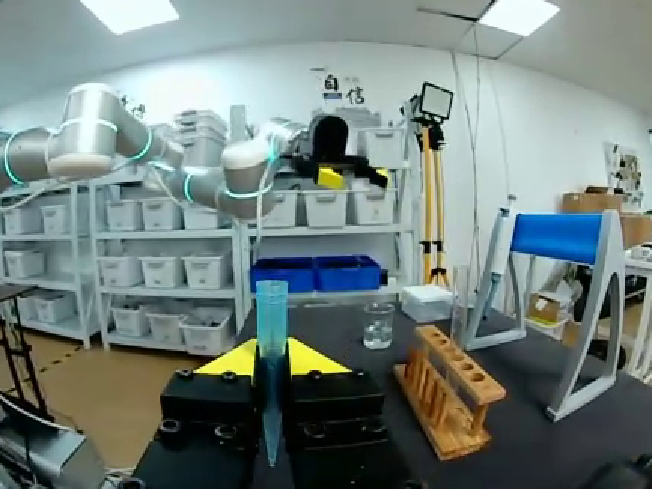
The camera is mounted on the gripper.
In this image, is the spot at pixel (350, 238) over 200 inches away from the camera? Nope
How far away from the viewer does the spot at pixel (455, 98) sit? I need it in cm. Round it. 262 centimeters
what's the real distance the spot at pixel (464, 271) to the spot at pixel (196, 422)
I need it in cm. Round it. 37 centimeters
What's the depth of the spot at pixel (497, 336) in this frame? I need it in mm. 593 millimeters
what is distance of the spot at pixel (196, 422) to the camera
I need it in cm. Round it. 7 centimeters
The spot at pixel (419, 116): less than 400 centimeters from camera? Yep
